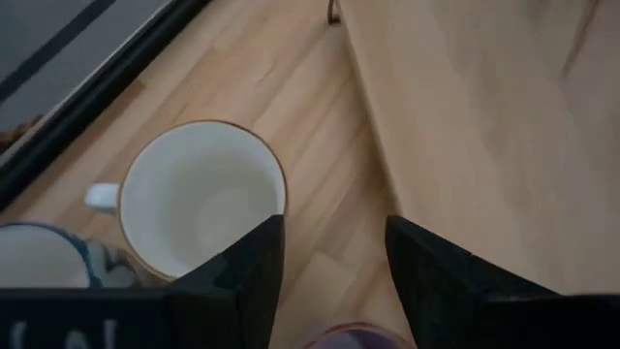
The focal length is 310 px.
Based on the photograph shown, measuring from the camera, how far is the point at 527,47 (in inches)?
12.16

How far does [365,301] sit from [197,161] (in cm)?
18.6

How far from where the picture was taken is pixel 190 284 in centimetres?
6.0

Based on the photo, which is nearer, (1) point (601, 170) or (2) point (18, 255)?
(2) point (18, 255)

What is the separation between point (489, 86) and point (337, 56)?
0.154 meters

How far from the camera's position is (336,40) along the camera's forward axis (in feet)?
1.140

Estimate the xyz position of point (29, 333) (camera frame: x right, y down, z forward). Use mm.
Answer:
(-32, 17, 35)

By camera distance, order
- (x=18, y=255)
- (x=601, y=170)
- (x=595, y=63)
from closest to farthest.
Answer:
(x=18, y=255)
(x=601, y=170)
(x=595, y=63)

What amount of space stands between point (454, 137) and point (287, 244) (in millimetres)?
173

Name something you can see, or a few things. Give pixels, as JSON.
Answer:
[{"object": "grey mug", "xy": [199, 209]}]

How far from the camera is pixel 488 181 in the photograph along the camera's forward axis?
258 mm

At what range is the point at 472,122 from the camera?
27.5cm

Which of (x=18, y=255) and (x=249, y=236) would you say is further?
(x=18, y=255)

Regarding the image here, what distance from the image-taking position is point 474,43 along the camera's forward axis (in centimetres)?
30.3

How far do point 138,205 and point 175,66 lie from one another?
0.206 meters

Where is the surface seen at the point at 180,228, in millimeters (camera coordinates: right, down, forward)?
(-74, 28, 175)

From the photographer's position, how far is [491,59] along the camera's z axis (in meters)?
0.300

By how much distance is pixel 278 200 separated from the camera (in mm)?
173
